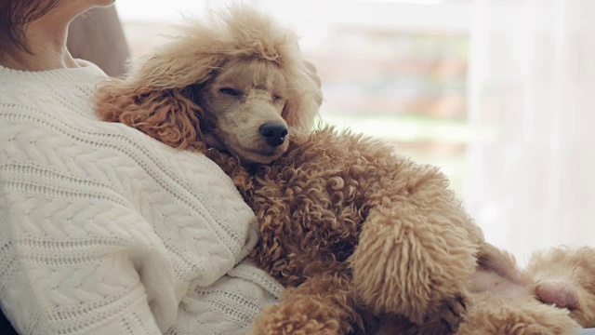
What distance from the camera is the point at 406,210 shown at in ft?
2.53

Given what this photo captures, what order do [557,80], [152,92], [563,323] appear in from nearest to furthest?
[563,323]
[152,92]
[557,80]

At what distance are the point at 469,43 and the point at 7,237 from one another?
2.20 meters

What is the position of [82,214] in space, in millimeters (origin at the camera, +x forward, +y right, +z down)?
(756, -243, 53)

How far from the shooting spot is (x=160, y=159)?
831 millimetres

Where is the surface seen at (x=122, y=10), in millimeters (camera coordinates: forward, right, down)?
(2436, -638, -570)

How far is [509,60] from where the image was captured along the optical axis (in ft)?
7.94

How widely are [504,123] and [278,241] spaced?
1.77 metres

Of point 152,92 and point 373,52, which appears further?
point 373,52

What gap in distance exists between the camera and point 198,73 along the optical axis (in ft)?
2.94

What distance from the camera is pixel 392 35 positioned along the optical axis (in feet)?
8.64

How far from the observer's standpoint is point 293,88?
0.95 m

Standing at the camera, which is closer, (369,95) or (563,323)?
(563,323)

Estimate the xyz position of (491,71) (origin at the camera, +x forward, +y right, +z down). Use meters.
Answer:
(2.43, 0.70, -0.35)

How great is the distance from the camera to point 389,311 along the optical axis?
0.74 meters

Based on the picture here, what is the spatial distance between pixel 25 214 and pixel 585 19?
210 centimetres

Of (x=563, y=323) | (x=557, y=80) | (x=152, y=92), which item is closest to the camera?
(x=563, y=323)

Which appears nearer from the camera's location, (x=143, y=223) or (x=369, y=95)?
(x=143, y=223)

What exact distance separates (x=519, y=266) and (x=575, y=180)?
1.51 metres

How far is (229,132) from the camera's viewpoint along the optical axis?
0.90m

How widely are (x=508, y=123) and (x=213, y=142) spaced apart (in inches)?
68.4

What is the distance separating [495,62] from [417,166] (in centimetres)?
169

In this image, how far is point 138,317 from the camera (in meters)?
0.75
